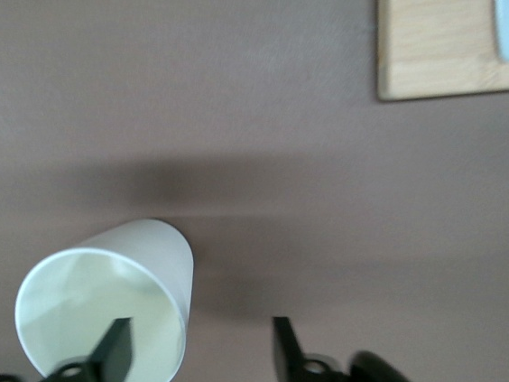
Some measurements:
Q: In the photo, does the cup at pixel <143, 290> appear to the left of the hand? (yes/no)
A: Yes.
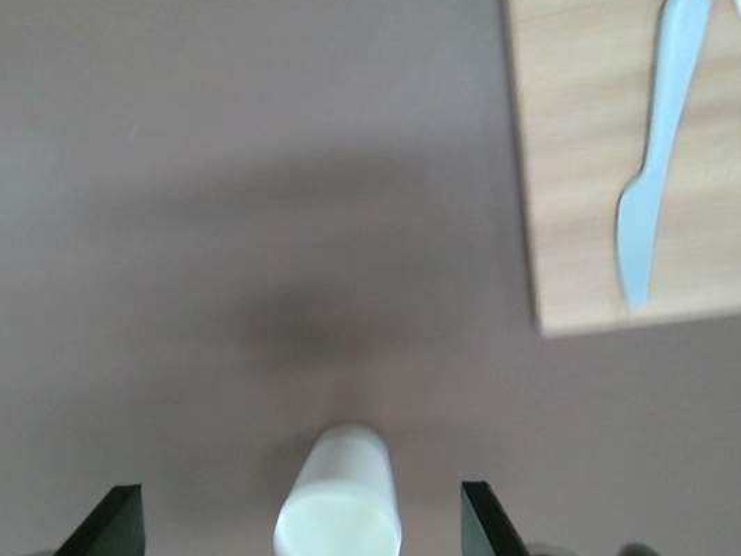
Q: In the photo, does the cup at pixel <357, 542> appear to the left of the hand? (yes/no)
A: No.
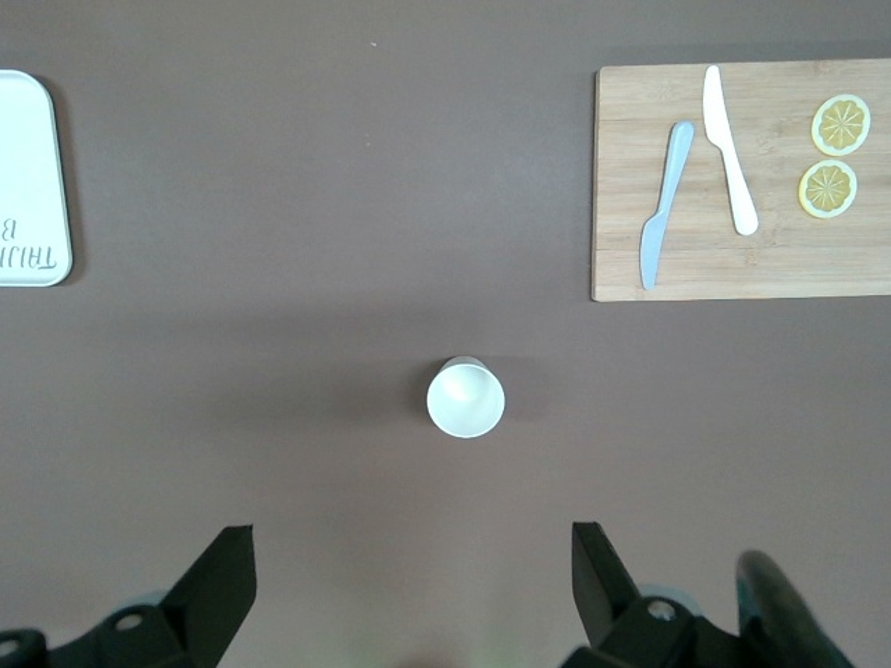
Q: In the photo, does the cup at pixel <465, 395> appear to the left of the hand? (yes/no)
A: No.
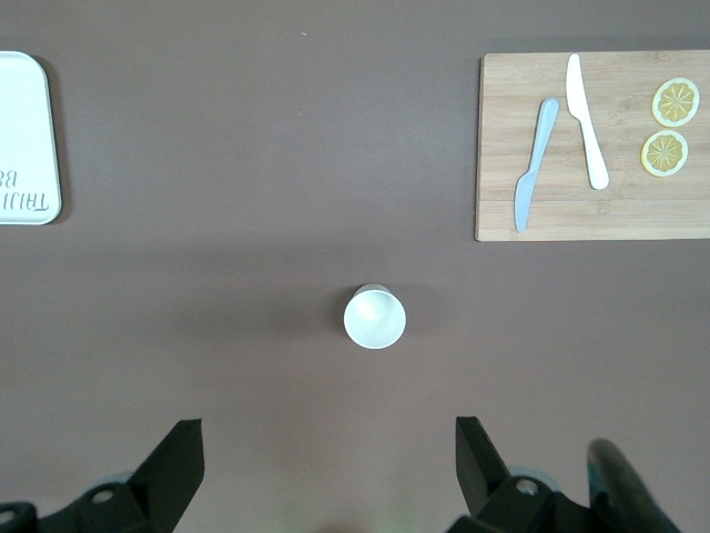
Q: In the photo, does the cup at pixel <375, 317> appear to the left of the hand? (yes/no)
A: No.
